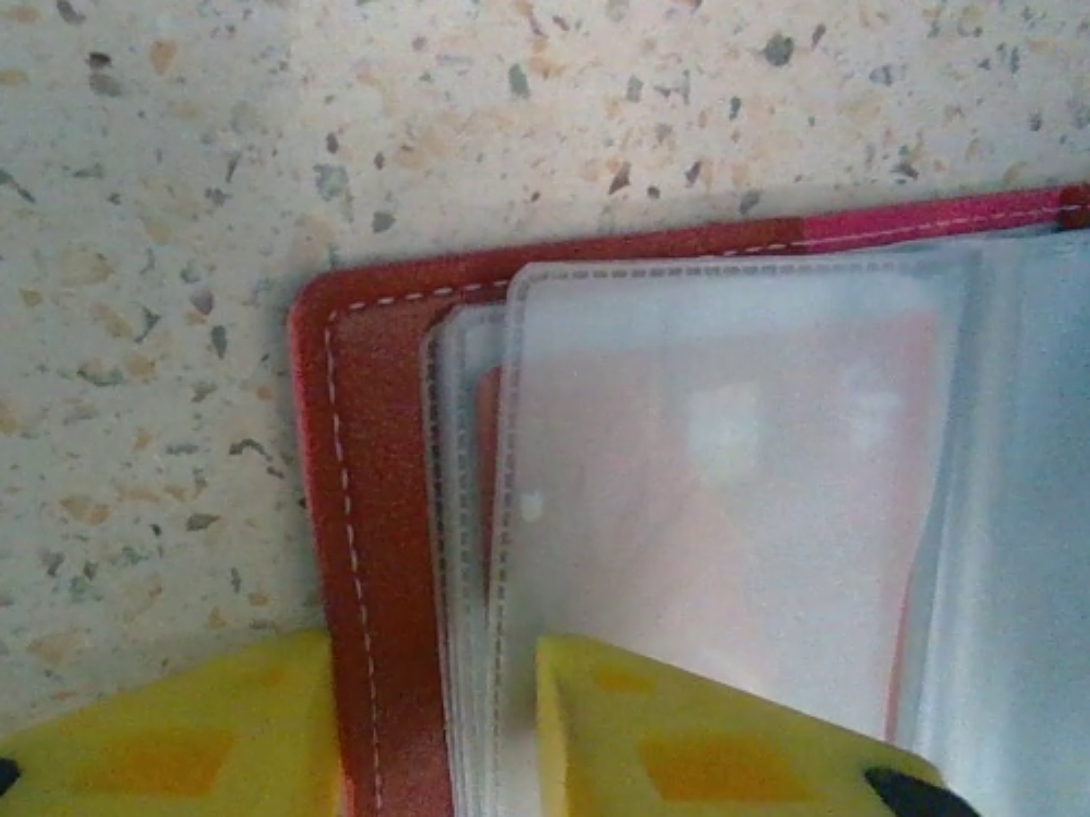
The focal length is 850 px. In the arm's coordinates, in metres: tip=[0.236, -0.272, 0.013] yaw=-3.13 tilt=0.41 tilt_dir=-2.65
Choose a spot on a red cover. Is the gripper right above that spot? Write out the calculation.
Red cover: pixel (361, 322)
Spot straight below the gripper: (437, 678)
Offset right in the image ≈ -0.007 m
Offset up in the image ≈ 0.040 m
Image right, in the arm's axes = (cos(yaw), sin(yaw)) = (cos(-3.13), sin(-3.13)) = (-1.000, -0.012)
Image up, in the arm's axes = (-sin(yaw), cos(yaw)) = (0.012, -1.000)
Move = offset right × image right + offset up × image up = -0.007 × (-1.000, -0.012) + 0.040 × (0.012, -1.000) = (0.007, -0.040) m
Goal = tip + move = (0.236, -0.272) + (0.007, -0.040) = (0.243, -0.312) m
Distance to move = √(0.007² + (-0.040)²) = 0.041 m
Lined up (within 0.02 m)? 0.041 ≥ 0.02, so no
